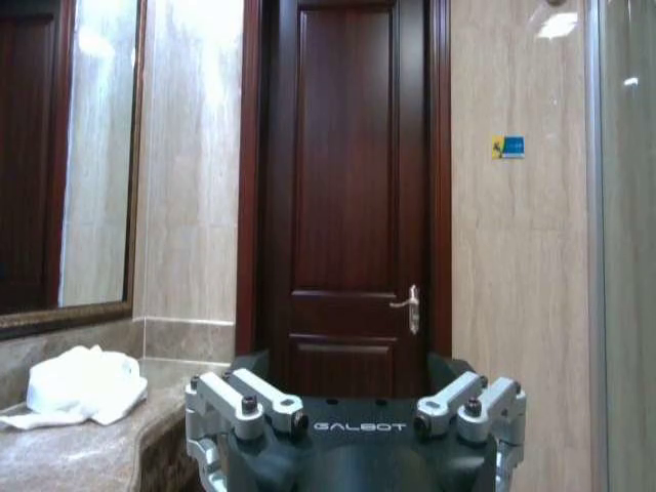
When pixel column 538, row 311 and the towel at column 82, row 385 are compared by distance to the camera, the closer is the towel at column 82, row 385.
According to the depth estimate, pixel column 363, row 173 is 143 cm from the camera.
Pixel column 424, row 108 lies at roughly 141 cm from the camera.
